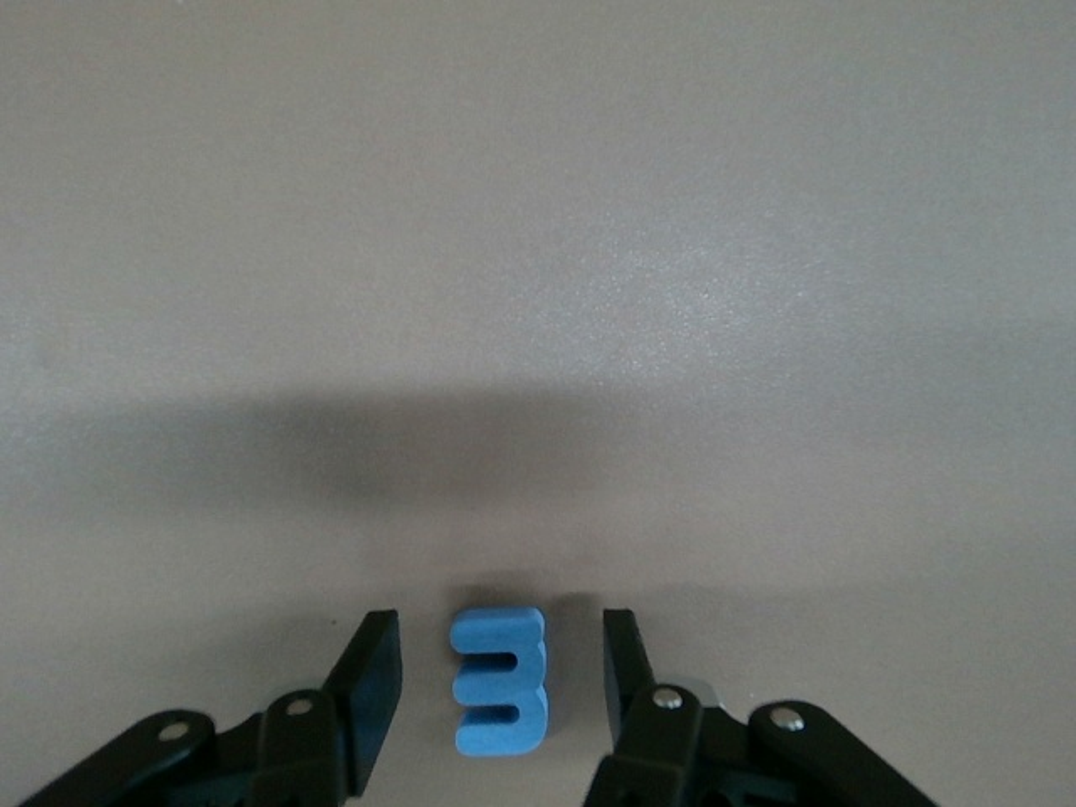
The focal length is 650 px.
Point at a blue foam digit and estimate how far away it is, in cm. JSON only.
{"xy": [498, 685], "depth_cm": 16.5}
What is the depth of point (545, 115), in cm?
16.5
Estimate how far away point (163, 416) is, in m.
0.168
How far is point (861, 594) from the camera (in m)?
0.170
